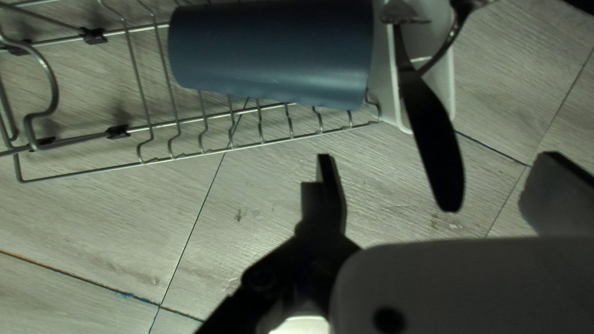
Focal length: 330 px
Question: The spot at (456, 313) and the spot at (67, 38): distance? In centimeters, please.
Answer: Somewhere around 36.8 centimetres.

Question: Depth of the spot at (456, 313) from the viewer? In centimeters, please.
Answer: The depth is 6.7 centimetres.

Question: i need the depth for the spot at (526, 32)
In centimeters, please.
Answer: The camera is 33.8 centimetres from the spot at (526, 32).

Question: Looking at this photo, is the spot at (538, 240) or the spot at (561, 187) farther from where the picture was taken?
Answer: It's the spot at (561, 187).

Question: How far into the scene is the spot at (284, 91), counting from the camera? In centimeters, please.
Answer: 24.8 centimetres, roughly.

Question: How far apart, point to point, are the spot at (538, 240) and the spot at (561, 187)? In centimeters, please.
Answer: Approximately 6.3 centimetres.

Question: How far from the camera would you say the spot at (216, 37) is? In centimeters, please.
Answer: It's about 23.9 centimetres away.

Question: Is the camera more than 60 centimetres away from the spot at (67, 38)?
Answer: No

